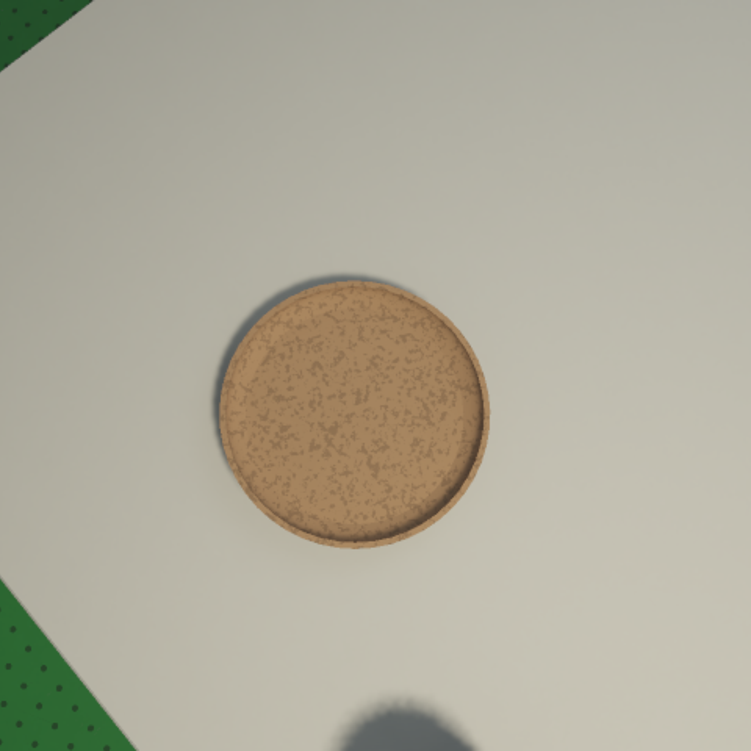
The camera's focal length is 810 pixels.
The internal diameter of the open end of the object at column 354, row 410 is 6.3 in.
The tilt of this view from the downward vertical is 11 degrees.
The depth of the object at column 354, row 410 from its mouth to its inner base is 0.5 in.
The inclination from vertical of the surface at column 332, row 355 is 90 degrees.
